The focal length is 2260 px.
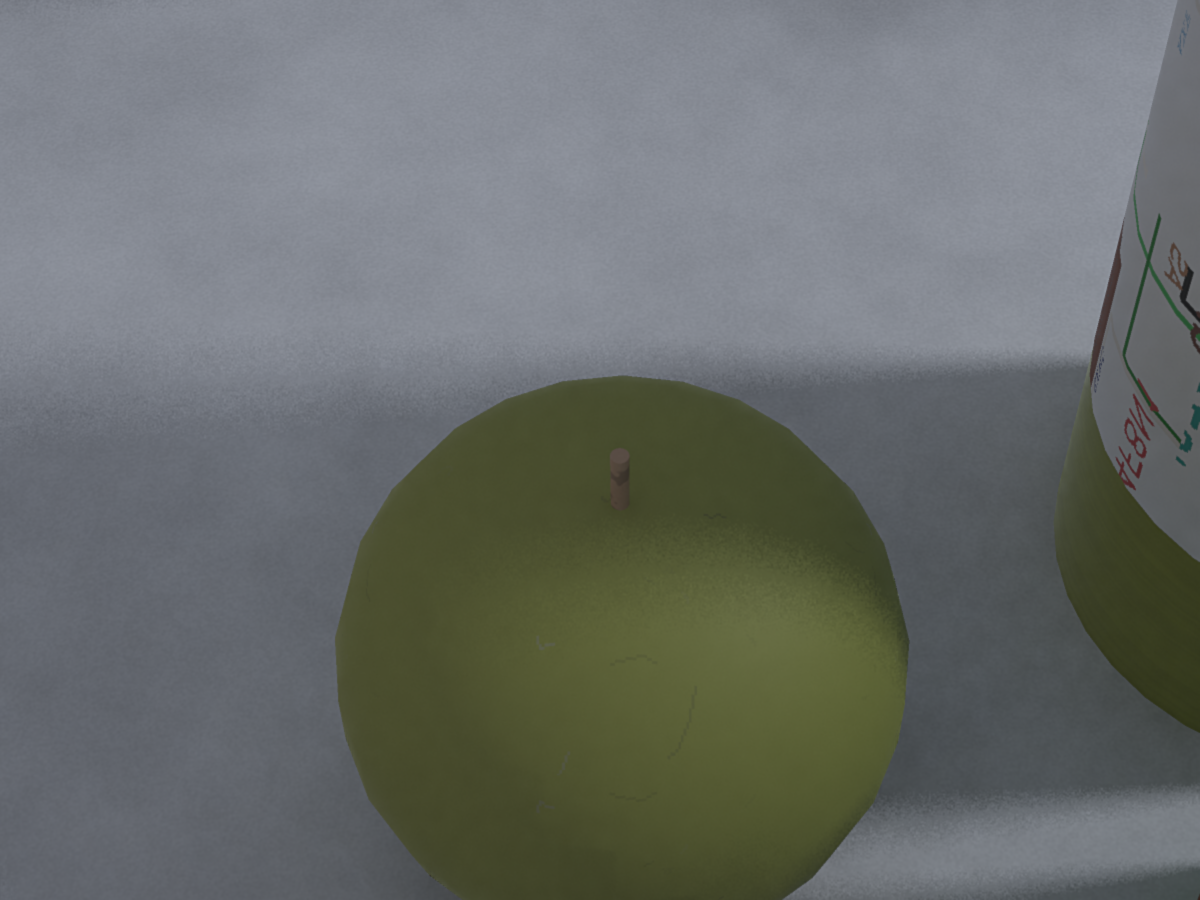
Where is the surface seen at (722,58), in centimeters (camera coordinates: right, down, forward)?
(2.5, -8.1, 46.4)

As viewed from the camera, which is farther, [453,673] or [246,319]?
[246,319]

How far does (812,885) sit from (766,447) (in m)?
0.08

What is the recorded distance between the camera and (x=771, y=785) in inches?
11.65

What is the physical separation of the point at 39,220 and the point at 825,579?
204 millimetres

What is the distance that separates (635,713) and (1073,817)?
10.0cm

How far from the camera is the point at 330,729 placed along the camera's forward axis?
1.206 ft

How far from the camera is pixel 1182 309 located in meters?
0.31

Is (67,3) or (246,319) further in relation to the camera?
(67,3)

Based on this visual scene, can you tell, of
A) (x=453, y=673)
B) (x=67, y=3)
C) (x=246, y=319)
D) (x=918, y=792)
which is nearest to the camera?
(x=453, y=673)

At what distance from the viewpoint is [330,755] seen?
0.36m

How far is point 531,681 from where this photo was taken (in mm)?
291

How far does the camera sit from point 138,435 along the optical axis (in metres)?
0.41

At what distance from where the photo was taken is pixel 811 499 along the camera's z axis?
1.013ft

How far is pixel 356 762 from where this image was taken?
32.2 cm

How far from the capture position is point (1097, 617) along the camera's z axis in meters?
0.37

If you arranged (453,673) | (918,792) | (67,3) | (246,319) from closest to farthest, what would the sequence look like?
(453,673), (918,792), (246,319), (67,3)

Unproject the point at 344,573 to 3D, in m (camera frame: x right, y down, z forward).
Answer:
(-0.044, 0.021, 0.386)

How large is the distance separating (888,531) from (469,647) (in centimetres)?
11.7

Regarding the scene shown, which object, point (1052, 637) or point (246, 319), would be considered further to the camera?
point (246, 319)

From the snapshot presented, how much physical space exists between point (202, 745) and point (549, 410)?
9.3cm

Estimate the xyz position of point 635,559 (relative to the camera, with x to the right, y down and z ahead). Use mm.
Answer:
(5, 14, 295)

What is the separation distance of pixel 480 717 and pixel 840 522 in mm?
57
